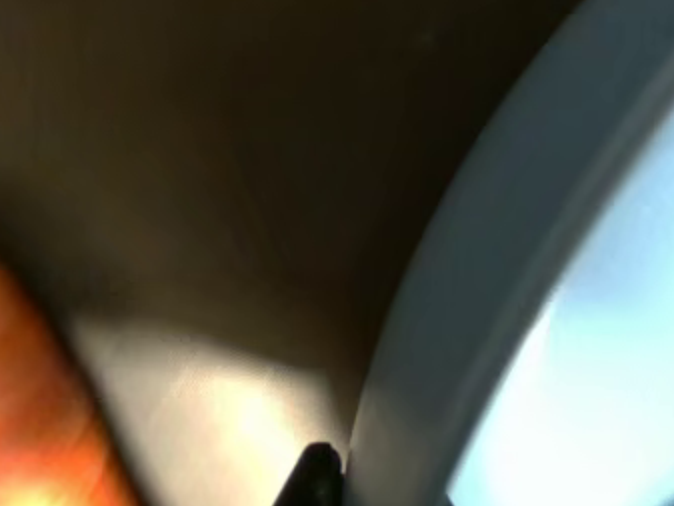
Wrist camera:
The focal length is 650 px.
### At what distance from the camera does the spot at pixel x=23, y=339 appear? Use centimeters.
approx. 8.7 cm

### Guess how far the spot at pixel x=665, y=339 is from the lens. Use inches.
approx. 4.2 in

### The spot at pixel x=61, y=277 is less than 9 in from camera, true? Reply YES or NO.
YES

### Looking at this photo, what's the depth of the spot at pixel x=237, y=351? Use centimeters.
approx. 10.8 cm

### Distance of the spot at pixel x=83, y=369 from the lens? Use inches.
approx. 4.1 in

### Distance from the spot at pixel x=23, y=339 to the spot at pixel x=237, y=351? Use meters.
approx. 0.033 m

